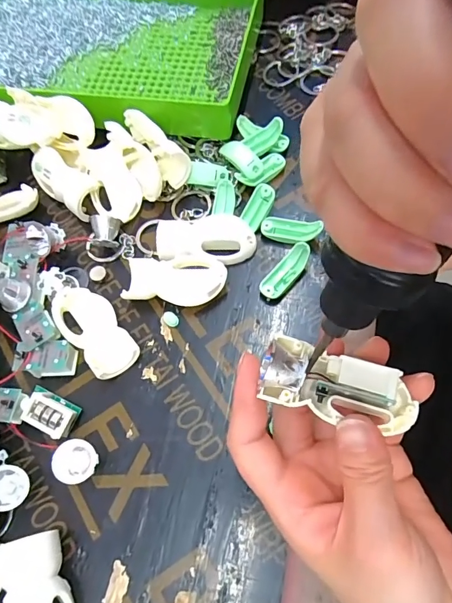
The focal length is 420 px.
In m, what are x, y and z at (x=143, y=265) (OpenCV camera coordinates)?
(-0.055, -0.023, 0.281)

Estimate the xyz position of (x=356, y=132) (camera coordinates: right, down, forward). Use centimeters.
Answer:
(3.0, -3.8, 9.8)

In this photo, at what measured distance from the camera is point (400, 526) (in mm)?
153

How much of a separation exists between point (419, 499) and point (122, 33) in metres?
0.413

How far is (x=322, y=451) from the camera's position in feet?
0.648

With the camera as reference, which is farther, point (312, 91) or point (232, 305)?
point (312, 91)

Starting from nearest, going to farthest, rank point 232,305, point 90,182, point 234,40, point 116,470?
point 116,470 < point 232,305 < point 90,182 < point 234,40

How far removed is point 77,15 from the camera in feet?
1.258

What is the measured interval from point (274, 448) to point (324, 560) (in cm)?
4.9

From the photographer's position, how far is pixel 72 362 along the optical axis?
262 millimetres

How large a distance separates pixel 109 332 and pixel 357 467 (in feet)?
0.545

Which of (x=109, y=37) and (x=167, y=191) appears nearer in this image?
(x=167, y=191)

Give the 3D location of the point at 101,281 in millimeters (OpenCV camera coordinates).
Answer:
(-87, -13, 293)

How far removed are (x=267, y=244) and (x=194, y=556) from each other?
0.199 metres

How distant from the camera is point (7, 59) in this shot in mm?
362

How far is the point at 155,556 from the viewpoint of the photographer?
0.215 metres

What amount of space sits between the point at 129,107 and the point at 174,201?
2.87 inches

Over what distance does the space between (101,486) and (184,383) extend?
7.6 cm

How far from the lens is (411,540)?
5.99 inches

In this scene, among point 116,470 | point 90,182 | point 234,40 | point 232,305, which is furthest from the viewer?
point 234,40

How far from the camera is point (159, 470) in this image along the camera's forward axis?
0.769ft

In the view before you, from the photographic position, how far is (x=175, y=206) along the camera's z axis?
1.033ft

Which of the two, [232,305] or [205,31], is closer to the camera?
[232,305]
